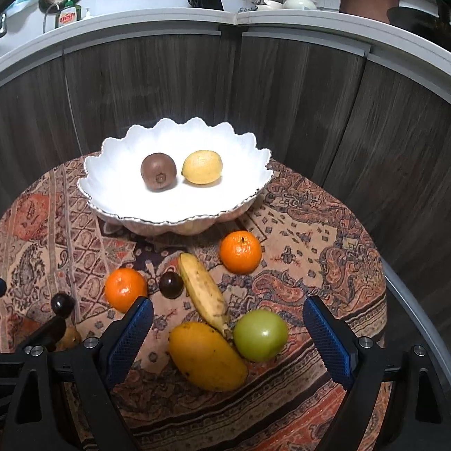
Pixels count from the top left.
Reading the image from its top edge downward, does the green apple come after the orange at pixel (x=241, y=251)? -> Yes
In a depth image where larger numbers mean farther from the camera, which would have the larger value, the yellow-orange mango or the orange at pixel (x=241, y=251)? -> The orange
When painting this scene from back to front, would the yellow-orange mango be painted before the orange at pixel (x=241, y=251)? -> No
